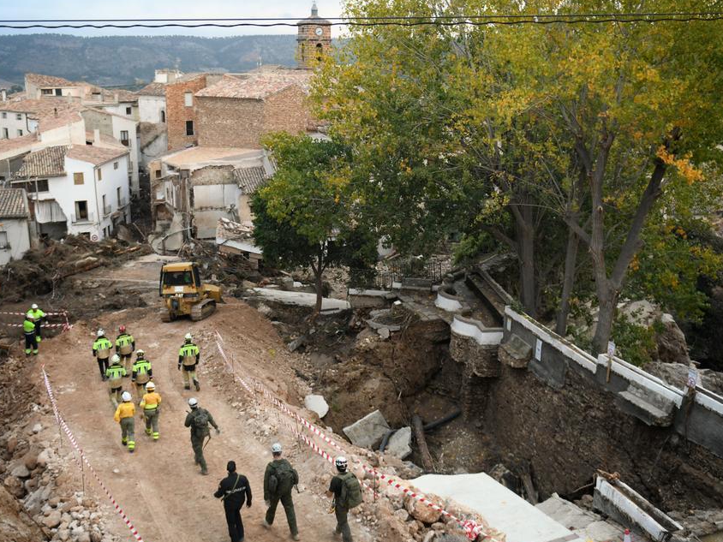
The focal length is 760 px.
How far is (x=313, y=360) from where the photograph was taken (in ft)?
83.4

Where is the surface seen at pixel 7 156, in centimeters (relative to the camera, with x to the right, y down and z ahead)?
(-2180, -706, 4658)

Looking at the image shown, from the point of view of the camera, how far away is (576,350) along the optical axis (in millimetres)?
18254

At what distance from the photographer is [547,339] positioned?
64.0 feet

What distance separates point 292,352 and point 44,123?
3317cm

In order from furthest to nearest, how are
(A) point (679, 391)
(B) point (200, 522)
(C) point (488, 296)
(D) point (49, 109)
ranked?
(D) point (49, 109), (C) point (488, 296), (A) point (679, 391), (B) point (200, 522)

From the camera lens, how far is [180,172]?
43.4m

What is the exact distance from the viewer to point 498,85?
20370 mm

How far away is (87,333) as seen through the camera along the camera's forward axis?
74.7 ft

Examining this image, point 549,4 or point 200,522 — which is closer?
point 200,522

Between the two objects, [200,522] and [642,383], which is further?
[642,383]

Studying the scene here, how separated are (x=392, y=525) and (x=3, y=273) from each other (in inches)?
993

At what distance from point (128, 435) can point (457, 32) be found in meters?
14.9

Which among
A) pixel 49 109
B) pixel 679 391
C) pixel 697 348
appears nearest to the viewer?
pixel 679 391

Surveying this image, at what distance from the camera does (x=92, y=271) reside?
34.3 metres

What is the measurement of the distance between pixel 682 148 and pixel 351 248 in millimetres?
13996

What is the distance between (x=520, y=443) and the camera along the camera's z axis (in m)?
21.1

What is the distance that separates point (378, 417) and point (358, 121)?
901 centimetres

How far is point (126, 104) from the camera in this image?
68.3 metres

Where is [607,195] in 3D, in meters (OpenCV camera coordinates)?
(6.27, -1.92, 19.46)

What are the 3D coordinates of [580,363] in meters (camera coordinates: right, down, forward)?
(5.15, 2.18, 17.99)

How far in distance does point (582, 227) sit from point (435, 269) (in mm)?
9624

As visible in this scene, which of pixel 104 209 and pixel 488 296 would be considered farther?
pixel 104 209
